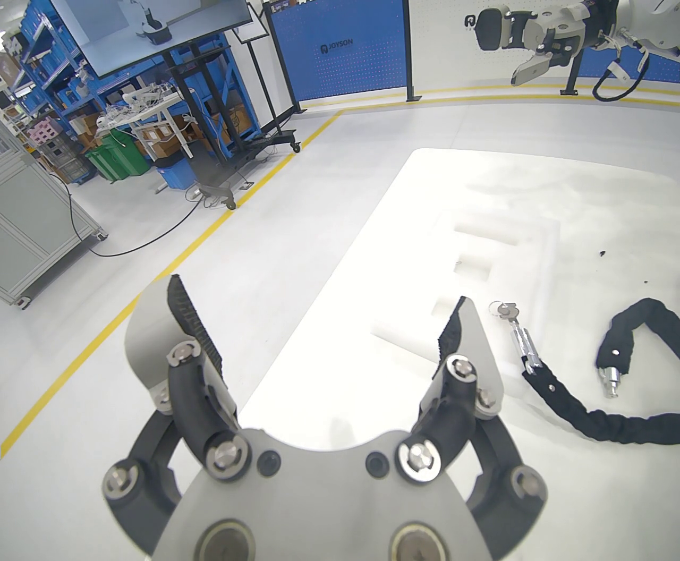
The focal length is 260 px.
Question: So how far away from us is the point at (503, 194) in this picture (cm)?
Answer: About 52.3 centimeters.

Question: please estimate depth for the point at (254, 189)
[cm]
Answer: 214.5 centimeters or so.

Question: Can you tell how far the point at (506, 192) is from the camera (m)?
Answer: About 0.526 meters from the camera.

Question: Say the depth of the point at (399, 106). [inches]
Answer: I'd estimate 103.3 inches.

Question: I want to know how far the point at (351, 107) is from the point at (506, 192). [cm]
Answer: They're about 310.2 centimeters apart.

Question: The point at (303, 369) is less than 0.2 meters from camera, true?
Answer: Nope

